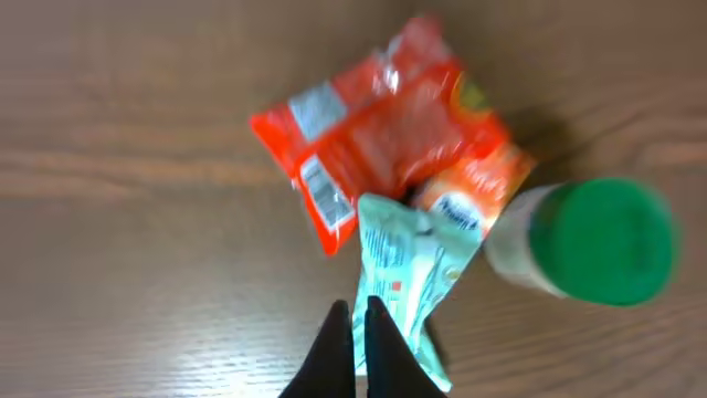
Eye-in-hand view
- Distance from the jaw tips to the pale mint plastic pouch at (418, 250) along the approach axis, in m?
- About 0.109m.
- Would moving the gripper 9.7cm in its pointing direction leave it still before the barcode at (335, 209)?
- Yep.
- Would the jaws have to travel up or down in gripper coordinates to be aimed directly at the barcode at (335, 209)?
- Down.
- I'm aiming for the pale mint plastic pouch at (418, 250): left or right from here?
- Right.
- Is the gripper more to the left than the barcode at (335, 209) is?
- Nope.
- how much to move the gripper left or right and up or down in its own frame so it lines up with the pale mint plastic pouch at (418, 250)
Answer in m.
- 0.040m right, 0.046m down.
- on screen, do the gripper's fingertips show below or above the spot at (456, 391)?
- Above.
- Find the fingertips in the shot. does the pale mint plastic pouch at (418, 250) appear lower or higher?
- Higher.
